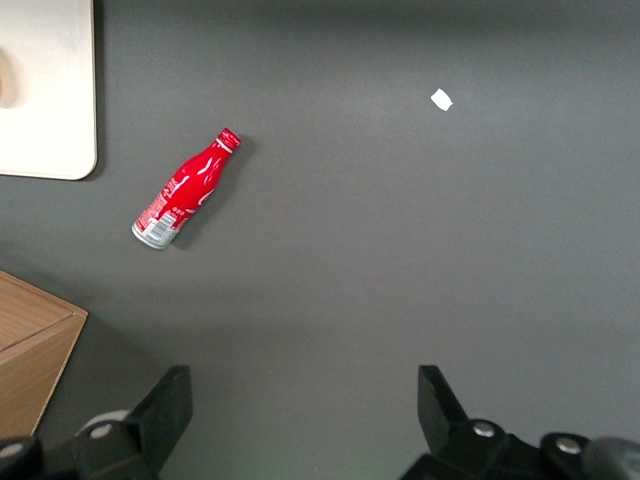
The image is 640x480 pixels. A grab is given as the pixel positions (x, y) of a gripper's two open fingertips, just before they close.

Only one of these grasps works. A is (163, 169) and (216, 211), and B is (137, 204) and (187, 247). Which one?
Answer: A

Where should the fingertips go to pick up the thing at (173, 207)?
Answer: [[172, 170], [212, 205]]

